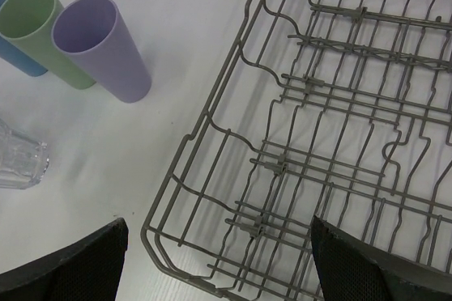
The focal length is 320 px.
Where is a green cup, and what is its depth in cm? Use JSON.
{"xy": [27, 15], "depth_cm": 43.2}
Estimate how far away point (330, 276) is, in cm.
12.1
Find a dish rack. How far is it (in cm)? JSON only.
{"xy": [340, 116], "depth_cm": 40.2}
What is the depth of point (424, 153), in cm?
36.3
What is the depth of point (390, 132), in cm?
38.4
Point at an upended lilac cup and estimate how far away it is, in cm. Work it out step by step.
Pixel: (90, 31)
Edge pixels: (87, 72), (126, 27)
Apparent size = sqrt((126 - 87)^2 + (72 - 27)^2) = 60 px
Real size ≈ 7.4 cm
Distance = focal length * real size / apparent size = 320 * 7.4 / 60 = 39.5 cm
